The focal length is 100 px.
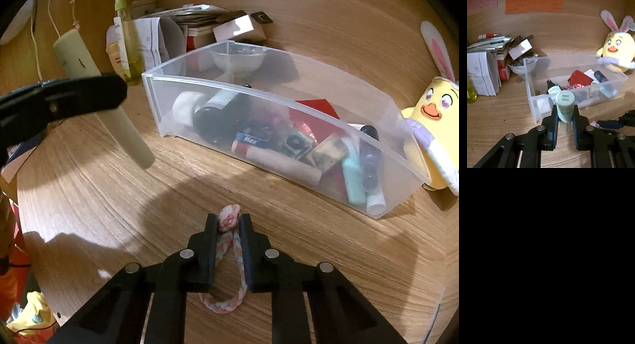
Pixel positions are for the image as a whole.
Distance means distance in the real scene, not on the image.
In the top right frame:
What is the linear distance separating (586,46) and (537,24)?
0.233m

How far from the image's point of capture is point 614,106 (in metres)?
0.240

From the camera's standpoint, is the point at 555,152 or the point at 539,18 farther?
the point at 539,18

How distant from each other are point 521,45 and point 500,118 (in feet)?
0.704

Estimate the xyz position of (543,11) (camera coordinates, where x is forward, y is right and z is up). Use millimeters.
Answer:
(299, -35, 255)

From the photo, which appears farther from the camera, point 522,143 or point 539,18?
point 539,18

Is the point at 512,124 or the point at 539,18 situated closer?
the point at 512,124

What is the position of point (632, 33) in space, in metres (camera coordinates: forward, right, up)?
(0.314, 0.357, 0.233)

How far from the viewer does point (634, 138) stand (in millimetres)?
92

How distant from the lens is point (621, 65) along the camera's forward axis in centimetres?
29.6

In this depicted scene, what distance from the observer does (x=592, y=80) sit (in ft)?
0.996

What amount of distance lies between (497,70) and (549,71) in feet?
0.538

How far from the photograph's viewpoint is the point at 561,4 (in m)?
0.291

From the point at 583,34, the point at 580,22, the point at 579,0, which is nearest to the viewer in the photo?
the point at 579,0

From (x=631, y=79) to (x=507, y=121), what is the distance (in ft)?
1.525

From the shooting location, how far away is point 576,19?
335 millimetres

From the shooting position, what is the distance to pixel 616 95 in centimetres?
26.1

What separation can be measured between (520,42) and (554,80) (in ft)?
0.527

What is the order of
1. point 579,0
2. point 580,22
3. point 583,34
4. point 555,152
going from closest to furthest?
point 555,152 → point 579,0 → point 580,22 → point 583,34

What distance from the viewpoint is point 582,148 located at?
6.4 centimetres

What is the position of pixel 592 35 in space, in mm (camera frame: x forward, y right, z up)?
(387, 176, 212)

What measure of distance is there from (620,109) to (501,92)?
344mm

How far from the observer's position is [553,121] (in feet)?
0.292
